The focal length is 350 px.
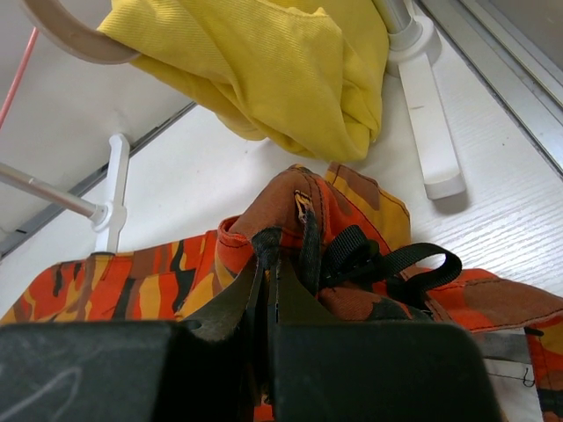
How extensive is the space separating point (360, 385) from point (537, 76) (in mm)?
374

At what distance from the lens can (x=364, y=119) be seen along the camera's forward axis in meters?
0.29

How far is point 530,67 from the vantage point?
310 millimetres

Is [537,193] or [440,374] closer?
[440,374]

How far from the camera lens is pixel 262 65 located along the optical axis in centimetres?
22.4

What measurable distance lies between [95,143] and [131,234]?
25.5 cm

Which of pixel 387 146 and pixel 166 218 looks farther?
pixel 166 218

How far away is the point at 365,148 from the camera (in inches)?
11.84

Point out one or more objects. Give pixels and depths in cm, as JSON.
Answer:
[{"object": "black webbing strap", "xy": [396, 258], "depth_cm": 17.3}]

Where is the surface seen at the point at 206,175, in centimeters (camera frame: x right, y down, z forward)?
(-11.1, -5.5, 50.1)

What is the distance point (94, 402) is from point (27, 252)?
952 mm

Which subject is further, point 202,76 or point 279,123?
point 279,123

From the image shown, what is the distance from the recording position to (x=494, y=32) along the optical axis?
0.34 m

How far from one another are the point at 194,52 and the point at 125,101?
486 millimetres

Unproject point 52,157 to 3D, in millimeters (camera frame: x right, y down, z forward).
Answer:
(-469, -113, 698)

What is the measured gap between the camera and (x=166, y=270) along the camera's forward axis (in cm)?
46.7

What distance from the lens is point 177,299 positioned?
42.9 cm

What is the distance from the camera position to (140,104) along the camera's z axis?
62.9cm
